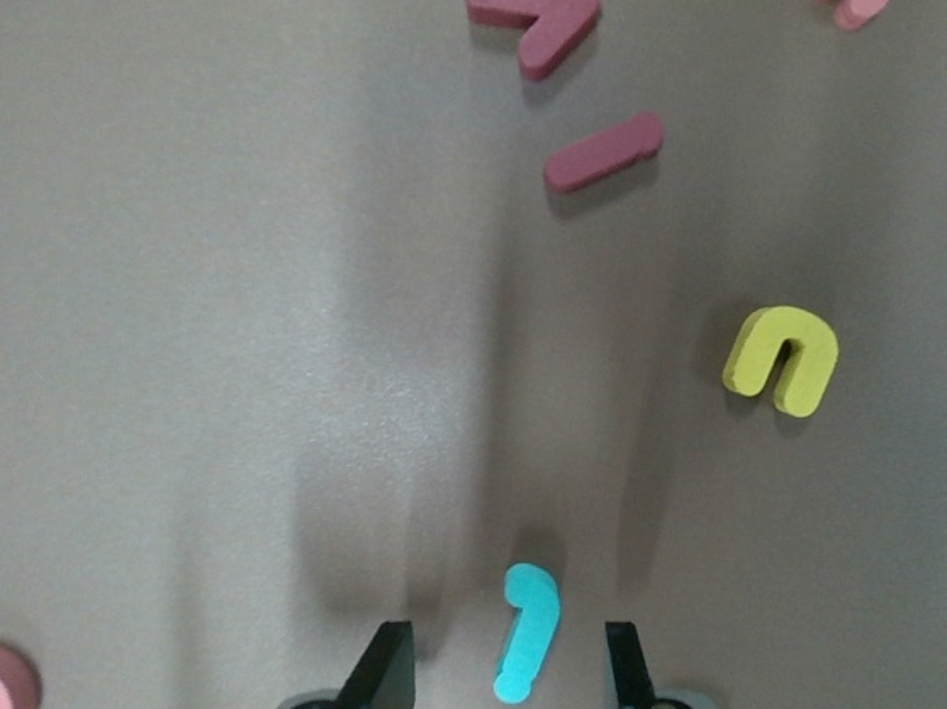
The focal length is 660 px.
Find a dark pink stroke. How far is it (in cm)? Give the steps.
Pixel: (605, 150)
Opposite edges: (545, 179), (663, 127)
Apparent span = sqrt((663 - 545)^2 + (179 - 127)^2) = 129 px
Physical span ≈ 3.0 cm
Depth = focal length * physical span / apparent span = 660 * 3.0 / 129 = 15.3 cm
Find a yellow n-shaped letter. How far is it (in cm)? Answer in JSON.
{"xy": [784, 324], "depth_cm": 15.7}
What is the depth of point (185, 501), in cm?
15.8
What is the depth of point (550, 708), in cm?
17.0
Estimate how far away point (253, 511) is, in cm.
16.0
